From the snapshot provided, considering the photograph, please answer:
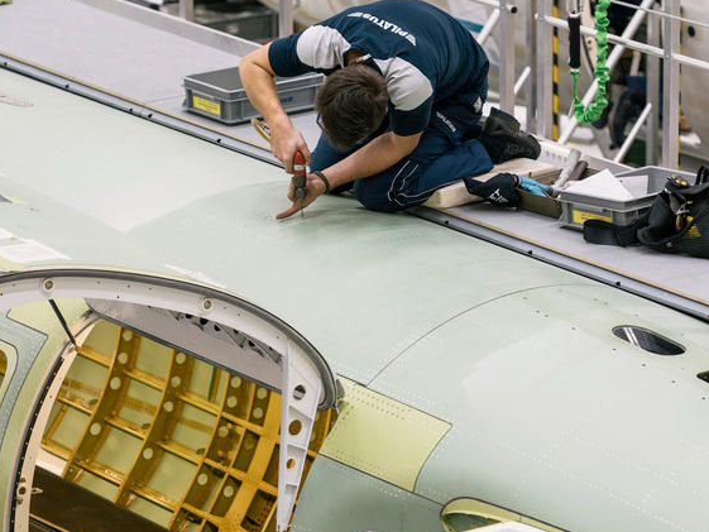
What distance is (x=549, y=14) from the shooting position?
13508 millimetres

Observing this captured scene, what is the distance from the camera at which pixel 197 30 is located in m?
14.1

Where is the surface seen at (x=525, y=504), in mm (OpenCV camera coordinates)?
(641, 899, 7557)

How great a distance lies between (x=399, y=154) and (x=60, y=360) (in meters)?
1.96

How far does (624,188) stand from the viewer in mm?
9213

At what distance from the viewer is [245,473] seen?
11.2 metres

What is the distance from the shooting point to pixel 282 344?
25.7 ft

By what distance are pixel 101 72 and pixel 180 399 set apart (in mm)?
1967

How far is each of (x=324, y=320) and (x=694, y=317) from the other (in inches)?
61.7

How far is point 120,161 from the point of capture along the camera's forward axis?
10.0 meters

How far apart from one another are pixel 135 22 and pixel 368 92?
4.43 metres

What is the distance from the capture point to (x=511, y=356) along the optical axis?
809cm

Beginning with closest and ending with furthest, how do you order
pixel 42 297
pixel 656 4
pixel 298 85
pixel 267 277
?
pixel 42 297
pixel 267 277
pixel 298 85
pixel 656 4

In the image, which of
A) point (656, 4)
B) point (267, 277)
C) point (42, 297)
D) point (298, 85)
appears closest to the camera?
point (42, 297)

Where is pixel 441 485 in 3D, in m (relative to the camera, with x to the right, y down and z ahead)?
(0.34, 0.85, 7.73)

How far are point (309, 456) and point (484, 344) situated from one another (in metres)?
2.34

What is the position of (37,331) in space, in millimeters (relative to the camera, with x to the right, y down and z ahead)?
(-1384, 286, 8676)

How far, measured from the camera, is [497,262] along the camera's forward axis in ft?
29.3

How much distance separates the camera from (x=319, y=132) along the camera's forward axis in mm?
10670

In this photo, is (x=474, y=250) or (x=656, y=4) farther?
(x=656, y=4)

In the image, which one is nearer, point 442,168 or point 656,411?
point 656,411

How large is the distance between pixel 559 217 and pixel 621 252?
0.48 m
